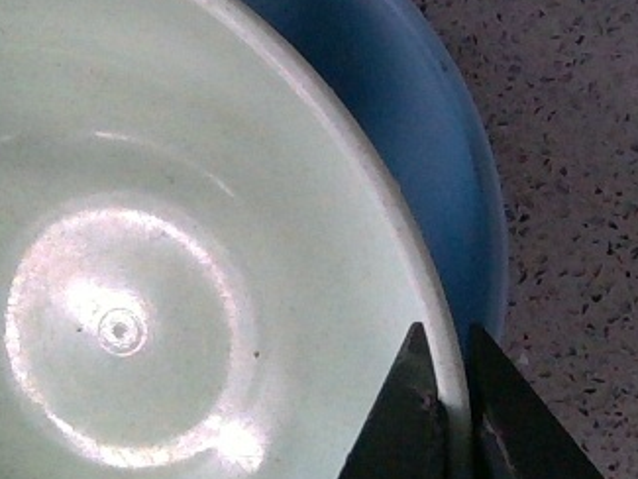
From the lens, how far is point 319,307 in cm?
13.0

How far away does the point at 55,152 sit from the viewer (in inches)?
5.37

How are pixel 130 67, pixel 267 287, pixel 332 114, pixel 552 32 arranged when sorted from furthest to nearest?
pixel 552 32 > pixel 267 287 > pixel 130 67 > pixel 332 114

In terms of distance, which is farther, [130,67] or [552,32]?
[552,32]

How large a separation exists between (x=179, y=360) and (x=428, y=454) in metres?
0.08

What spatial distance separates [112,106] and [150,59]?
17 millimetres

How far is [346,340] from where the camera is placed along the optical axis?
4.96 inches

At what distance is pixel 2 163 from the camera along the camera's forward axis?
5.42 inches

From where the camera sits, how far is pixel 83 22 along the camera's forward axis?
109 millimetres

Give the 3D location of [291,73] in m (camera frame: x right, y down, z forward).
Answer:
(-0.003, -0.017, 0.081)

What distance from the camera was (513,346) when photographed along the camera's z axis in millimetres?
183

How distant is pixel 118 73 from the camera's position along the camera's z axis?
119 millimetres

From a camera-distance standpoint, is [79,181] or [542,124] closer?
[79,181]

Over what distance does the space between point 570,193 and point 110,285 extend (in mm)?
104

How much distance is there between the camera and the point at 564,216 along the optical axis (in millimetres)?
180

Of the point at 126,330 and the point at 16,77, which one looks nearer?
the point at 16,77

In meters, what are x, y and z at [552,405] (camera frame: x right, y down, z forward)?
(0.054, 0.038, 0.183)

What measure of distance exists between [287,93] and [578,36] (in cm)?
10.7

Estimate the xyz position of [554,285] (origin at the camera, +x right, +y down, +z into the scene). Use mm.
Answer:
(55, 11, 181)

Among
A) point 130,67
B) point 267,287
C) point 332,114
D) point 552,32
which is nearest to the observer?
point 332,114

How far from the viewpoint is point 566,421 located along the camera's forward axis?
0.18m

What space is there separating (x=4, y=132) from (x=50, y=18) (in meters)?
0.03

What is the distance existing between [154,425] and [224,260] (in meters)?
0.03
